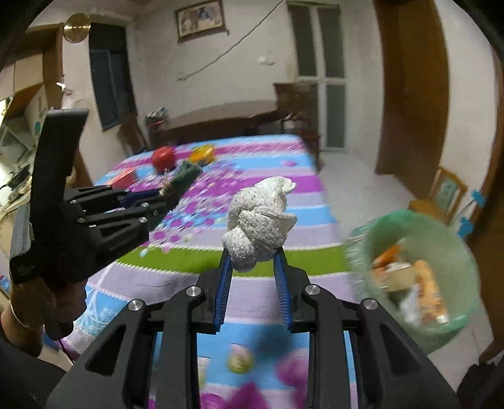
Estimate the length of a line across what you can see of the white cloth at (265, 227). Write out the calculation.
True span ≈ 4.5 cm
Endpoints: (247, 187), (275, 249)
Span in the image = √((275 - 247)² + (249 - 187)²) = 68 px
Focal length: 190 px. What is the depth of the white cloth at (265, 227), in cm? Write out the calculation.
Distance from the camera = focal length × true span / span in the image = 190 × 4.5 / 68 = 12.6 cm
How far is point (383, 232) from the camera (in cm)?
28.4
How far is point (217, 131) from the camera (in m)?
1.138
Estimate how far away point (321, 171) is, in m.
1.915
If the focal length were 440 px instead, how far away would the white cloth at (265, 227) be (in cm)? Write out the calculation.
Distance from the camera = focal length × true span / span in the image = 440 × 4.5 / 68 = 29.1 cm
